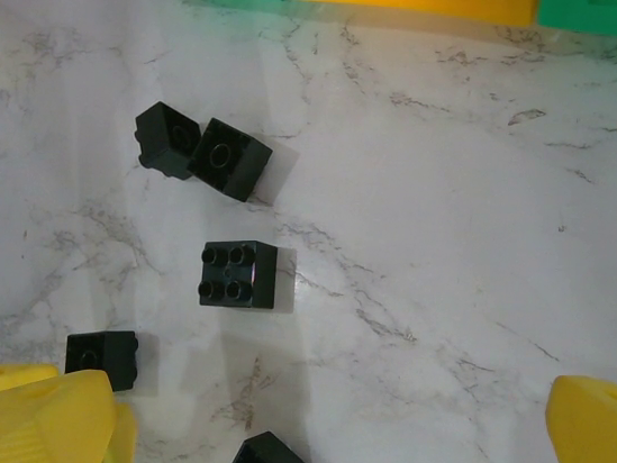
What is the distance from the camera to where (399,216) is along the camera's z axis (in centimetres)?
20.0

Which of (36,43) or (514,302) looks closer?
(514,302)

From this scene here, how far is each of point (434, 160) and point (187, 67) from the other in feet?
0.575

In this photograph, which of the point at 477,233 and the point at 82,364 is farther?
the point at 82,364

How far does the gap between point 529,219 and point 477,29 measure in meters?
0.093

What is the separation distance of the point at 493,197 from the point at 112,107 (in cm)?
25.9

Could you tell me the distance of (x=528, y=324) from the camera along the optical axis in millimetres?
167

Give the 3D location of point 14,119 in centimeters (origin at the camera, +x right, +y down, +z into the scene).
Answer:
(-23.9, -9.1, 36.5)

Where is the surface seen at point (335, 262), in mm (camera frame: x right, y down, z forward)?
(13, 15, 210)

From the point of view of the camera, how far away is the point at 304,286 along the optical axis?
21.6 centimetres

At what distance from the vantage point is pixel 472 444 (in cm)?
16.9

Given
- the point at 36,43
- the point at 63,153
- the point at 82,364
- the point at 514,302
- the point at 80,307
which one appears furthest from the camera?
the point at 36,43

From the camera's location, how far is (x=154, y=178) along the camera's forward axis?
27.8 cm

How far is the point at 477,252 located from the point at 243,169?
0.385 feet

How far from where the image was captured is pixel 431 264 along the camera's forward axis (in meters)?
0.189

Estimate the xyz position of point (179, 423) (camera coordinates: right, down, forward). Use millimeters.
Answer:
(-67, 100, 234)

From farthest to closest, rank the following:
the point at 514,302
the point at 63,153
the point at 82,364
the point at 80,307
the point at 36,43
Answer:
the point at 36,43, the point at 63,153, the point at 80,307, the point at 82,364, the point at 514,302

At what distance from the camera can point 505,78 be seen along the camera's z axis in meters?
0.189

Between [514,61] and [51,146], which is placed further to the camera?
[51,146]

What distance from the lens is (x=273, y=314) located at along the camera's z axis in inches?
8.68

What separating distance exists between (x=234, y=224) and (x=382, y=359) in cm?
10.7

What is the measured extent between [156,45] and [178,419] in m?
0.237

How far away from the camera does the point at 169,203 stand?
268 mm
